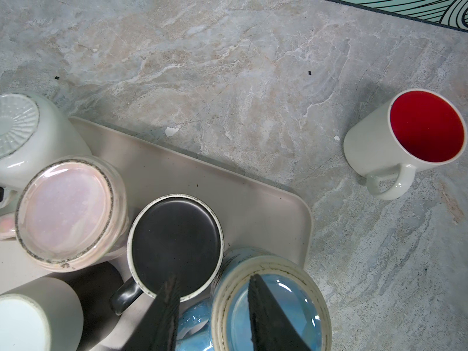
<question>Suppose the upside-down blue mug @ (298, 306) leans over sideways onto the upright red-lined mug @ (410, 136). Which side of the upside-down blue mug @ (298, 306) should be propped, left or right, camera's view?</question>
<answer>right</answer>
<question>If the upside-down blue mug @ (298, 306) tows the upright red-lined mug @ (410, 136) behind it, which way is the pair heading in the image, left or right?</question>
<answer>left</answer>
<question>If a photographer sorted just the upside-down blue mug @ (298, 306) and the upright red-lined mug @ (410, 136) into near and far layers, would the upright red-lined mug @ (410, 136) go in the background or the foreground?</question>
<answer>the background</answer>
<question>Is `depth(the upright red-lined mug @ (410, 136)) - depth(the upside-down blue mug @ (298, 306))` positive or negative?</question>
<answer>positive</answer>
